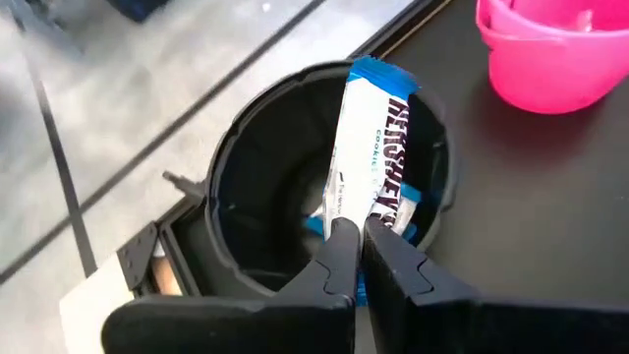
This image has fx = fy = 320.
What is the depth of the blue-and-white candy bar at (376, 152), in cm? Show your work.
Actual size ≈ 2.5 cm
Endpoints: (334, 146), (403, 157)
Size in the image = √((403 − 334)² + (157 − 146)²) = 70 px
Depth = focal length × actual size ÷ size in the image = 320 × 2.5 ÷ 70 = 11.4 cm
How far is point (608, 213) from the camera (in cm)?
26.5
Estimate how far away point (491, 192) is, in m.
0.302
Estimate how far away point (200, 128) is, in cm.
169.4
